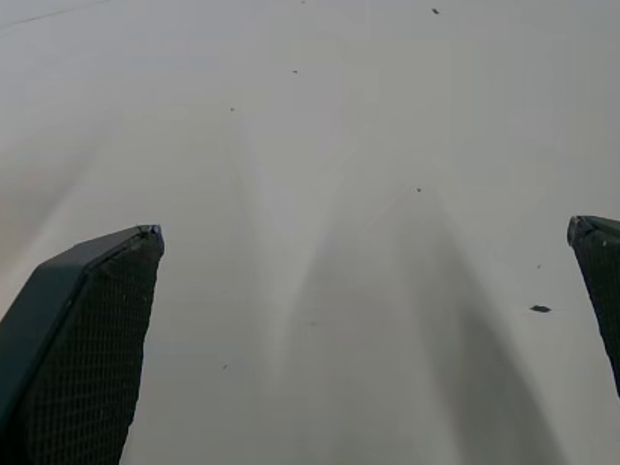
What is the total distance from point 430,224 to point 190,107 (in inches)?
3.31

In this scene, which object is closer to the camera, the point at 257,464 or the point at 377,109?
the point at 257,464

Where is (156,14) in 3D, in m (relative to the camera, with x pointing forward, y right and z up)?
(0.221, -0.058, 0.082)

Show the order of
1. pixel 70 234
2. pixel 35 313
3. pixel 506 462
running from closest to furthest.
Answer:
pixel 35 313 → pixel 506 462 → pixel 70 234

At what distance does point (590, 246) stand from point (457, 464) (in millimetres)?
47

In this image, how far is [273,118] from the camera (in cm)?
17.8

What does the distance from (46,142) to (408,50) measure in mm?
118

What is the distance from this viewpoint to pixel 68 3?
0.235m

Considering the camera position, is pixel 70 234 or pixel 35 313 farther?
pixel 70 234

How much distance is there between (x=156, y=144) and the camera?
0.175 metres

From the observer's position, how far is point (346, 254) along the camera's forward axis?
146 mm

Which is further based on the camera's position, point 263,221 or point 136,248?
point 263,221

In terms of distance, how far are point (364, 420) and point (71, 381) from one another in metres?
0.066

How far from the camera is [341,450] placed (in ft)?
0.378

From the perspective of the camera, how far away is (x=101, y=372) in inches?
2.95

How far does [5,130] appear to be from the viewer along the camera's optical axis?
0.188 metres

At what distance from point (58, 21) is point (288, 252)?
150mm

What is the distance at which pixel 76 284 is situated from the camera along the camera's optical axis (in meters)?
0.072

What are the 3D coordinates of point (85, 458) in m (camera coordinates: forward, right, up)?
(0.070, -0.026, -0.026)

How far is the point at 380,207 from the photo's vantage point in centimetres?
15.1

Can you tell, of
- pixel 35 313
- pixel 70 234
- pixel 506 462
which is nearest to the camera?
pixel 35 313

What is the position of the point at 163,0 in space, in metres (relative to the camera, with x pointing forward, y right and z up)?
(0.228, -0.057, 0.090)

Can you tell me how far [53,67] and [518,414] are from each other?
0.184 metres
